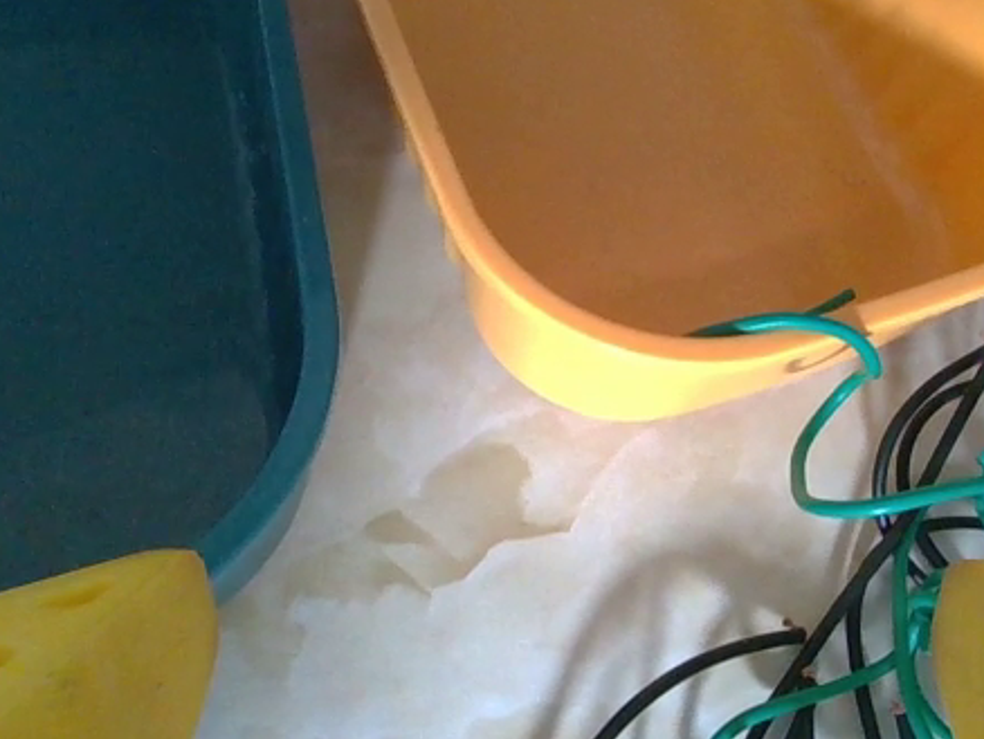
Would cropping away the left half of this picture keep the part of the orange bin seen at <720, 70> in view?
Yes
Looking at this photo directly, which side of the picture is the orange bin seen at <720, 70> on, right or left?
Right
